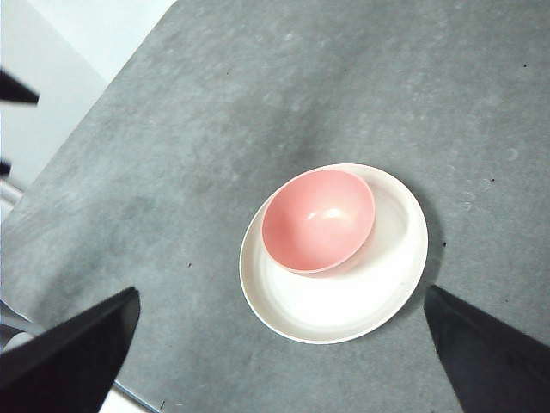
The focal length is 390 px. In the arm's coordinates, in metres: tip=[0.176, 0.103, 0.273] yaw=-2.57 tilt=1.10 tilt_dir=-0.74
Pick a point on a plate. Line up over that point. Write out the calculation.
Plate: pixel (361, 301)
Going straight down, the gripper lands: below the image
Gap right in the image ≈ -0.035 m
Gap up in the image ≈ 0.106 m
Image right, in the arm's axes = (cos(yaw), sin(yaw)) = (cos(-2.57), sin(-2.57)) = (-0.841, -0.541)
Image up, in the arm's axes = (-sin(yaw), cos(yaw)) = (0.541, -0.841)
Move = gap right * image right + gap up * image up = -0.035 * (-0.841, -0.541) + 0.106 * (0.541, -0.841) = (0.087, -0.070) m
New position = tip + move = (0.176, 0.103) + (0.087, -0.070) = (0.263, 0.033) m
Length of the move = sqrt(0.087^2 + (-0.070)^2) = 0.112 m
Lined up before moving (within 0.02 m)? 0.112 >= 0.02, so no
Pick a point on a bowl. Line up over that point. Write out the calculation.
Bowl: pixel (318, 219)
Going straight down, the gripper lands: below the image
Gap right in the image ≈ -0.073 m
Gap up in the image ≈ 0.211 m
Image right, in the arm's axes = (cos(yaw), sin(yaw)) = (cos(-2.57), sin(-2.57)) = (-0.841, -0.541)
Image up, in the arm's axes = (-sin(yaw), cos(yaw)) = (0.541, -0.841)
Move = gap right * image right + gap up * image up = -0.073 * (-0.841, -0.541) + 0.211 * (0.541, -0.841) = (0.176, -0.138) m
New position = tip + move = (0.176, 0.103) + (0.176, -0.138) = (0.352, -0.035) m
Length of the move = sqrt(0.176^2 + (-0.138)^2) = 0.224 m
Lined up before moving (within 0.02 m)? 0.224 >= 0.02, so no
